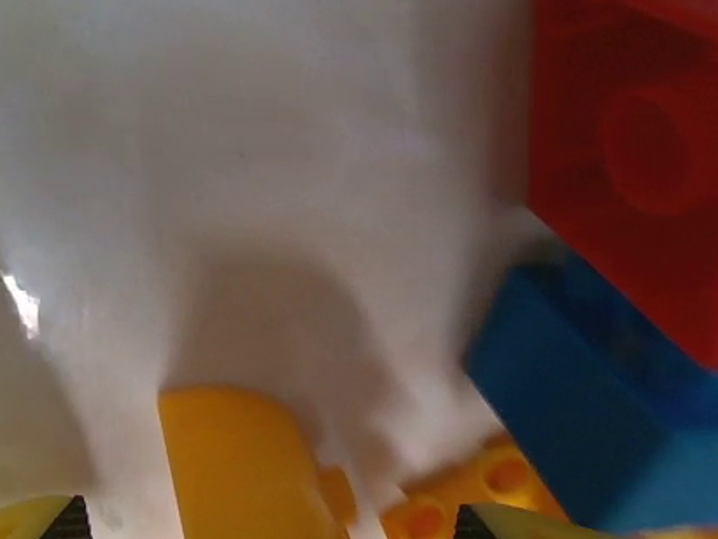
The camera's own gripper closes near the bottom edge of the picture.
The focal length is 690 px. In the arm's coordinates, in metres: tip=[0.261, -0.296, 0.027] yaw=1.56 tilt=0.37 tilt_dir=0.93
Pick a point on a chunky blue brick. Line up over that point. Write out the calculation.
Chunky blue brick: pixel (647, 441)
Where the gripper would land: (272, 533)
Error right in the image ≈ 0.038 m
Error up in the image ≈ 0.024 m
Image right, in the arm's axes = (cos(yaw), sin(yaw)) = (cos(1.56), sin(1.56)) = (0.011, 1.000)
Image up, in the arm's axes = (-sin(yaw), cos(yaw)) = (-1.000, 0.011)
Move = error right · image right + error up · image up = 0.038 · (0.011, 1.000) + 0.024 · (-1.000, 0.011) = (-0.024, 0.038) m
Target = tip + move = (0.261, -0.296) + (-0.024, 0.038) = (0.237, -0.258) m
Distance to move = √((-0.024)² + 0.038²) = 0.045 m
Lined up already (within 0.02 m)? 0.045 ≥ 0.02, so no
